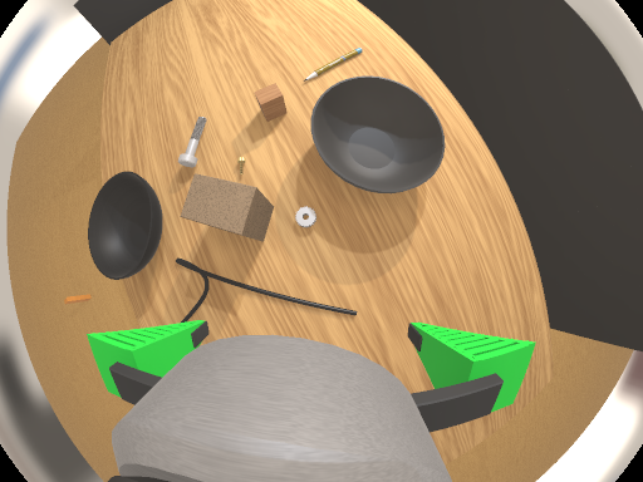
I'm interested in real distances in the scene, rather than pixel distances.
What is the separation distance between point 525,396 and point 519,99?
62.8cm

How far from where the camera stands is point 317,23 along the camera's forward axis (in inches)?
13.69

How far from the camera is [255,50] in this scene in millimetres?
341

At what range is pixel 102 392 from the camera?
45.26 inches

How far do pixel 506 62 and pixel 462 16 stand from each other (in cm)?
14.8

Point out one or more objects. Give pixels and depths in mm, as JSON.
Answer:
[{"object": "box", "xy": [227, 206], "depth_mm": 223}, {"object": "marker", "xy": [334, 63], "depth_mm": 326}, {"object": "bowl", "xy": [377, 134], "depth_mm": 321}, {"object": "block", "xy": [271, 102], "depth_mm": 287}, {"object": "bolt", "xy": [192, 144], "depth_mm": 303}, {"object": "gear", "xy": [303, 214], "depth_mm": 303}]

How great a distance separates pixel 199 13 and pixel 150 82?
267 millimetres

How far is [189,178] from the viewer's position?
1.052 feet

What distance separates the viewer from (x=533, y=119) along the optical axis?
30.4cm

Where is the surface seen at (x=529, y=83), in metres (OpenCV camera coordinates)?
(0.412, -0.312, 0.261)

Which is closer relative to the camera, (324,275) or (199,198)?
(199,198)

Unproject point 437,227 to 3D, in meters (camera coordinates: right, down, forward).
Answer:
(0.169, -0.019, 0.315)

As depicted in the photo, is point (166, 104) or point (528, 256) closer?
point (528, 256)

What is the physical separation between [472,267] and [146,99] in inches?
27.05

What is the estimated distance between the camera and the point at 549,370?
29.2cm

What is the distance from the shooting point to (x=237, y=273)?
31.0cm

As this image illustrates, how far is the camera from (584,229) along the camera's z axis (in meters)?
0.273

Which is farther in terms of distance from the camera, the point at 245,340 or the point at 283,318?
the point at 283,318
